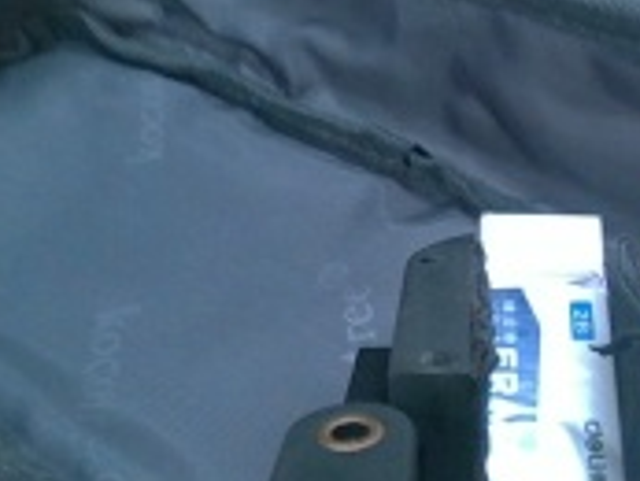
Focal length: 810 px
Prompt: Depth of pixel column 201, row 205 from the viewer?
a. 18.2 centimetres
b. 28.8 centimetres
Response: a.

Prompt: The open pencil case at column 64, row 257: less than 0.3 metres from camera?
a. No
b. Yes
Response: b.

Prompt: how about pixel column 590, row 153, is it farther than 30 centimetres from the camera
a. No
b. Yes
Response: a.

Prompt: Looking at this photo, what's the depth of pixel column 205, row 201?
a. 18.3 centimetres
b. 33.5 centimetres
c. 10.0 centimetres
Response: a.

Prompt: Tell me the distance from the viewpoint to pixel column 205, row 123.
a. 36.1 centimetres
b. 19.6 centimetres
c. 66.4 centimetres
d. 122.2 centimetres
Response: b.

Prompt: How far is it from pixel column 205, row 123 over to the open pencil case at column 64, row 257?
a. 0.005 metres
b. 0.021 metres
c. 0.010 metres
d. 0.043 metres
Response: d.

